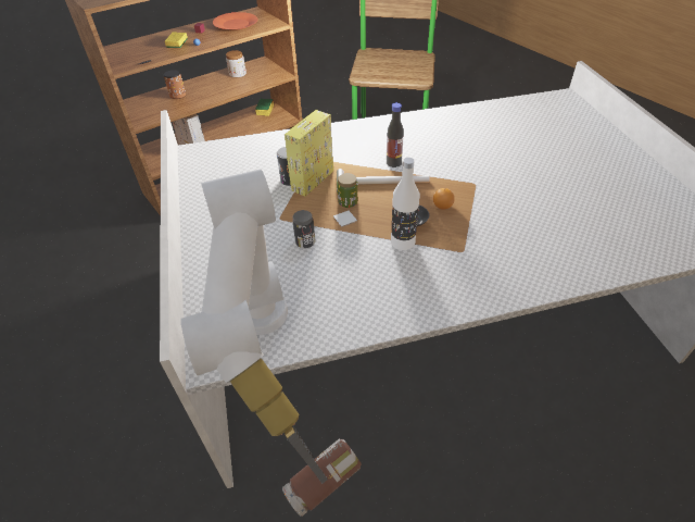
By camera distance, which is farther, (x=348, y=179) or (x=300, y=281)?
(x=348, y=179)

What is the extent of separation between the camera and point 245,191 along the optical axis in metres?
0.934

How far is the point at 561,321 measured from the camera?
2070mm

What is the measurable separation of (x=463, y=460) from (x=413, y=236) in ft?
2.586

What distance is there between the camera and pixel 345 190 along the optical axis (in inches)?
63.97

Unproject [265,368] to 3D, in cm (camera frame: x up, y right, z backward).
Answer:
(-19.0, -14.6, -90.3)

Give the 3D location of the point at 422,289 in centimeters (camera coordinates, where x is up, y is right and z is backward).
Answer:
(-8.1, 21.5, -142.4)

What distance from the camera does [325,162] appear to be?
1.754m

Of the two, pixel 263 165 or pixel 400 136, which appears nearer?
pixel 400 136

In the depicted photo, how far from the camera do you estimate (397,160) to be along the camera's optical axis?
181.8cm

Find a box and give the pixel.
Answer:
(310, 152)

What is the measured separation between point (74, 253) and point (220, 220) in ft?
6.014

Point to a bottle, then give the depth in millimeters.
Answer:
(394,138), 1751 millimeters

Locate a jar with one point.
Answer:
[310, 484]

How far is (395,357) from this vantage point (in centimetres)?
197.4

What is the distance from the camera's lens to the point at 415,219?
1.462 meters

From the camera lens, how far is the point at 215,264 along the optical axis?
2.993 feet

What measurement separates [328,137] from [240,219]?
0.857 m

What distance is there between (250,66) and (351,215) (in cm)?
139.4

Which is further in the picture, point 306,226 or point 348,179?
point 348,179
